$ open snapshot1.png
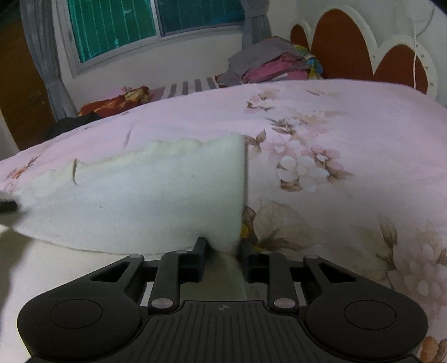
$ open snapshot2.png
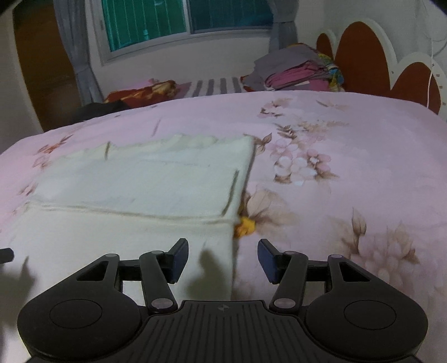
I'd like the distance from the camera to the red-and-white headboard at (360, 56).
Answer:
Estimated at 84.6 cm.
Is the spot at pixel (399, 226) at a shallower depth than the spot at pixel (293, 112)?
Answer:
yes
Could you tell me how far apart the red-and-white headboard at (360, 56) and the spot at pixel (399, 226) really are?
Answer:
Looks like 127.0 cm.
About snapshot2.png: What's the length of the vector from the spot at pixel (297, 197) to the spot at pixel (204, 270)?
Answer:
About 13.2 cm, straight-line.
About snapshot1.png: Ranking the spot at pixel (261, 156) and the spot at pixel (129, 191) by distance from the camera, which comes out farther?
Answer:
The spot at pixel (261, 156) is further away.
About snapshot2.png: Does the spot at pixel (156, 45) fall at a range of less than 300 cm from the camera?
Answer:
yes
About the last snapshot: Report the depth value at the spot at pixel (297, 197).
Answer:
22.8 cm from the camera.
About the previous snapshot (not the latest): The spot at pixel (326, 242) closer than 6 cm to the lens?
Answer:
no
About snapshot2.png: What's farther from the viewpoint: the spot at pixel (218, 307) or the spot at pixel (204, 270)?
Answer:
The spot at pixel (204, 270), by depth.
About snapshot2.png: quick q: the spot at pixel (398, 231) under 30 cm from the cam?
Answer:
yes
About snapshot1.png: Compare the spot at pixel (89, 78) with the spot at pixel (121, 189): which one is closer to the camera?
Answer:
It looks like the spot at pixel (121, 189) is nearer.
